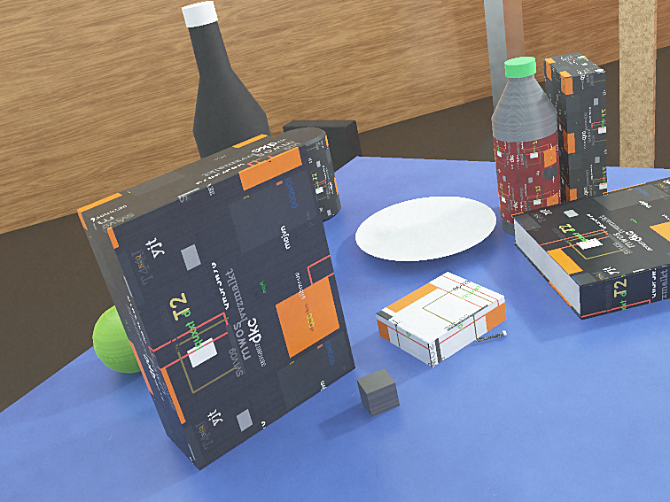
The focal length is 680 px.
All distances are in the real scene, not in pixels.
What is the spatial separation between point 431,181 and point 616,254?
13.97 inches

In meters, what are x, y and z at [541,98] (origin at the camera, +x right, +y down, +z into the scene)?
(0.208, -0.153, 0.686)

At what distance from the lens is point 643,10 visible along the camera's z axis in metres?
1.924

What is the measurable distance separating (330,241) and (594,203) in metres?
0.303

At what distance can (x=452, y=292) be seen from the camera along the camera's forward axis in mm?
623

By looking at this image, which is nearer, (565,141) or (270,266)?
(270,266)

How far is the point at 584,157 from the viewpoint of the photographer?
0.710 meters

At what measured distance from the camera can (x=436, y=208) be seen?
0.826 metres

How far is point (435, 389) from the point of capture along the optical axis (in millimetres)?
551

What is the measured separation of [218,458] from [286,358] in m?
0.092

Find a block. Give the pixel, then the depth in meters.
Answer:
(377, 392), 0.529 meters

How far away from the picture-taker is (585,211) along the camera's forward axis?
69.5 cm

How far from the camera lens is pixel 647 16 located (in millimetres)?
1926

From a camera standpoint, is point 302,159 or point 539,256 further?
point 539,256

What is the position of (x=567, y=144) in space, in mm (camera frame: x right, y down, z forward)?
(241, -110, 706)

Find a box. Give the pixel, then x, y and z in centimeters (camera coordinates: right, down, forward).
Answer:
[440,318], at (9.2, 5.8, 59.1)

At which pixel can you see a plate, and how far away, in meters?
(425,228), 0.799 meters

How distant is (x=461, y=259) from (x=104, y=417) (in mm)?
387

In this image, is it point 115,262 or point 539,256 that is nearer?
point 115,262

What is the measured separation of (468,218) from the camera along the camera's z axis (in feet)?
2.592
